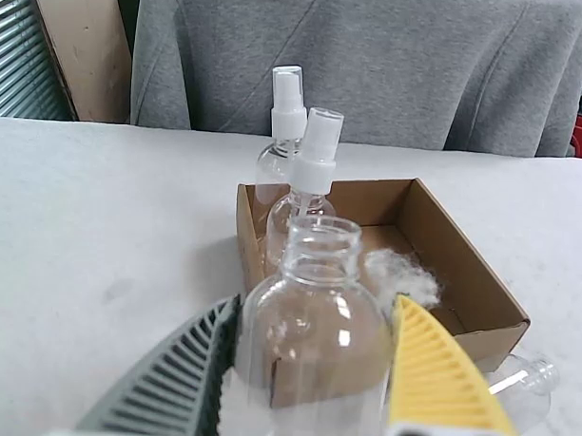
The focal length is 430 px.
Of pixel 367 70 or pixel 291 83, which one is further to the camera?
pixel 367 70

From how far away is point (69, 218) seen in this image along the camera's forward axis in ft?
1.171

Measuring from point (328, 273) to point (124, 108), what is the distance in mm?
1587

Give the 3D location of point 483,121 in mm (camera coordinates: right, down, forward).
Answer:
(233, -117, 521)

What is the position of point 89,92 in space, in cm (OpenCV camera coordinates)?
(-59.8, -37.3, 127.5)

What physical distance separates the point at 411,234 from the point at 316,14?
0.756 feet

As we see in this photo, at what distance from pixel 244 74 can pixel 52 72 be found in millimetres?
870

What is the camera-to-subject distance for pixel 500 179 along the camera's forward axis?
1.580 feet

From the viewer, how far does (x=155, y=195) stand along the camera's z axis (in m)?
0.393

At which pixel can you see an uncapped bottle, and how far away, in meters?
[306, 341], 0.108 meters

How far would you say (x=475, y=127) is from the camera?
0.530 m

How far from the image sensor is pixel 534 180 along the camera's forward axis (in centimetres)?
48.8

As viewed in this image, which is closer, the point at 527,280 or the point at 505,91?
the point at 527,280

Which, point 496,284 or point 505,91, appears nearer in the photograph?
point 496,284

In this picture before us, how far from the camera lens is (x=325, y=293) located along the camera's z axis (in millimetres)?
114

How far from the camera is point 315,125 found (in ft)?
0.691

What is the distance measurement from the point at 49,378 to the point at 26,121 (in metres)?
0.335

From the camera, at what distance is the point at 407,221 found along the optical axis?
0.367 m
